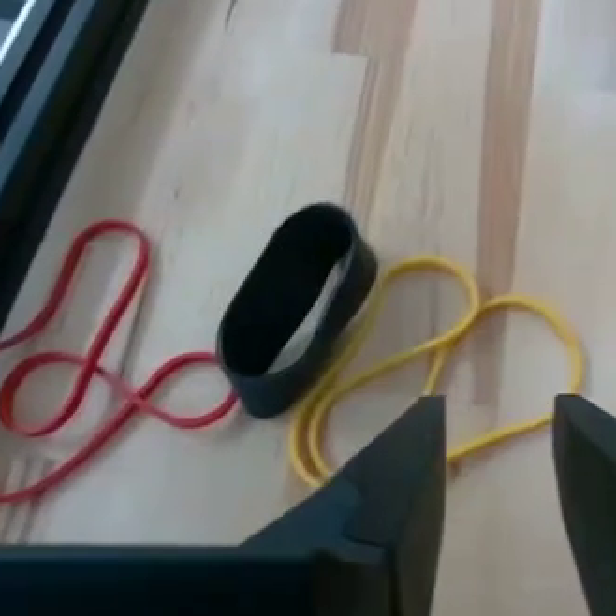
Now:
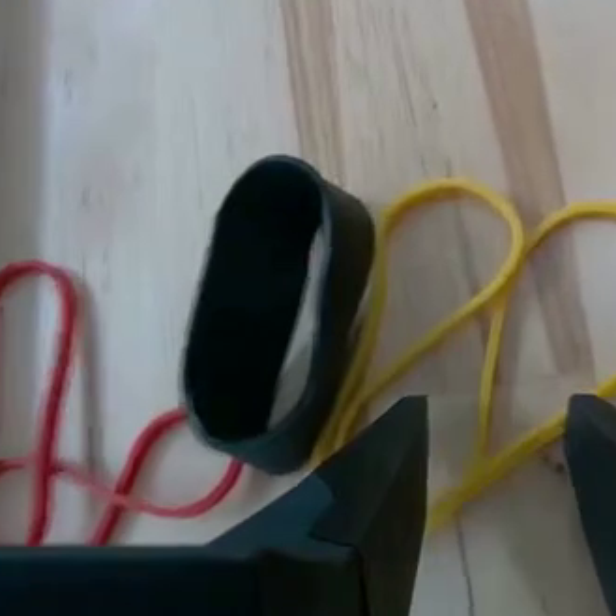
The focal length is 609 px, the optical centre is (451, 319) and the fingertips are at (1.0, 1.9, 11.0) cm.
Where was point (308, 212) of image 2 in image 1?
[337, 247]
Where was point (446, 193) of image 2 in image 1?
[431, 267]
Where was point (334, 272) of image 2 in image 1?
[341, 293]
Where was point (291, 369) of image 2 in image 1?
[290, 348]
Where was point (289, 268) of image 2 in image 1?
[313, 280]
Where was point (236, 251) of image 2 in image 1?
[280, 259]
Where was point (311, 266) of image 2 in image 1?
[326, 285]
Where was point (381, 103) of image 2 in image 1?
[405, 194]
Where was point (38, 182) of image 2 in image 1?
[147, 172]
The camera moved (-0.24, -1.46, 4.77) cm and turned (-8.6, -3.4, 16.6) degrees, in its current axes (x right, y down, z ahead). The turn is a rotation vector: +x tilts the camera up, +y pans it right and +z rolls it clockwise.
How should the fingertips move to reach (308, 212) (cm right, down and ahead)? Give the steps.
Match in image 1: (337, 247)
Lens distortion: small
Corrected for the turn = (337, 247) rotated by (8.6, 3.4, -16.6) degrees = (342, 186)
Parallax in x = 342 - 308 = 34 px
Pixels from centre = 342 - 451 = -109 px
Depth = (focal length · move right - pixels from centre · move ahead) / parallax = (609 · (-0.24) - (-109) · 4.77) / 34 = (-146.16 - (-519.93)) / 34 = 373.77 / 34 = 11.0 cm
Right of the camera = (x - centre x) · depth / focal length = (308 - 451) · 11.0 / 609 = -2.6 cm
Down from the camera = (y - centre y) · depth / focal length = (212 - 319) · 11.0 / 609 = -1.9 cm
From the fingertips = (right, down, depth) - fingertips = (-2.6, -1.9, 11.0) - (1.0, 1.9, 11.0) = (-3.6, -3.8, 0.0) cm
Between the fingers? no
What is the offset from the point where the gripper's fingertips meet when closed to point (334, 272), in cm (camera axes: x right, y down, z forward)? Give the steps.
Match in image 1: (341, 293)
Lens distortion: small
Corrected for the turn = (341, 293) rotated by (8.6, 3.4, -16.6) degrees = (360, 230)
Parallax in y = 230 - 272 = -42 px
Pixels from centre = 230 - 319 = -89 px
Depth = (focal length · move down - pixels from centre · move ahead) / parallax = (609 · (-1.46) - (-89) · 4.77) / (-42) = (-889.14 - (-424.53)) / (-42) = -464.61 / (-42) = 11.1 cm
Right of the camera = (x - centre x) · depth / focal length = (334 - 451) · 11.1 / 609 = -2.1 cm
Down from the camera = (y - centre y) · depth / focal length = (272 - 319) · 11.1 / 609 = -0.9 cm
From the fingertips = (right, down, depth) - fingertips = (-2.1, -0.9, 11.1) - (1.0, 1.9, 11.0) = (-3.1, -2.8, 0.1) cm
Between the fingers? no
